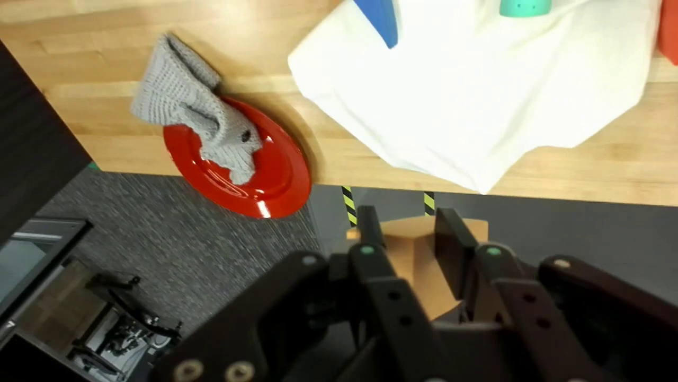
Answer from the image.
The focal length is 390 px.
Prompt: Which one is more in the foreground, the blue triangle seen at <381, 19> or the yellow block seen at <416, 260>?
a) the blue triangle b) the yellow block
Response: b

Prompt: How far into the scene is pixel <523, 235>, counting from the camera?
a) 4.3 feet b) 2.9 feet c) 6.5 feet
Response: c

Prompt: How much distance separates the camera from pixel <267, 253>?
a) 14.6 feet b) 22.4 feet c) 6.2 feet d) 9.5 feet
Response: d

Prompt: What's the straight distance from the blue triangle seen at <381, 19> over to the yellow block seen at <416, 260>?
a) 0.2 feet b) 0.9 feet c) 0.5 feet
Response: b

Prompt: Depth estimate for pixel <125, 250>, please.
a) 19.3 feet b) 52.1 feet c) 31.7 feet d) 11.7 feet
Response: d

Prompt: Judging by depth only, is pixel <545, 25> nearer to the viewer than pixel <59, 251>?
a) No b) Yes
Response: b

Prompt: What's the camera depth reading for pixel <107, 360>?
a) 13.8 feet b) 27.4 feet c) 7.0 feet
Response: a

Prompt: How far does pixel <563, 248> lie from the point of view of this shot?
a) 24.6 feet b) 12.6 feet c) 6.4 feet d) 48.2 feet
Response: c

